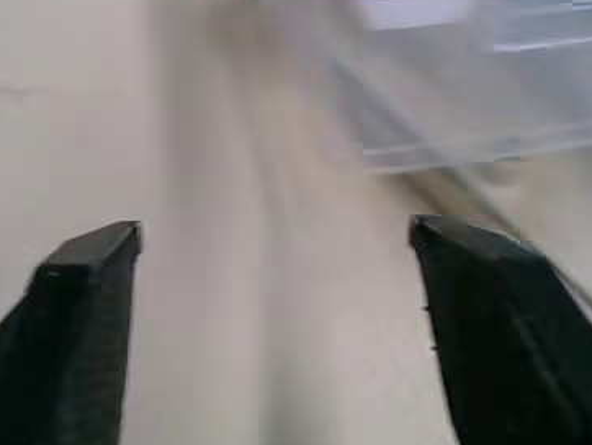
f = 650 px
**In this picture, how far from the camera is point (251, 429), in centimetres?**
17.4

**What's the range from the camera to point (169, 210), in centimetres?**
22.3

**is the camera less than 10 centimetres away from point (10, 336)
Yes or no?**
yes

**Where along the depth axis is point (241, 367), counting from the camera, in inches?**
7.3

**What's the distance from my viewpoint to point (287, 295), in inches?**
7.9

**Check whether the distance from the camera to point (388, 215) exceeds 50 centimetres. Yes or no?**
no

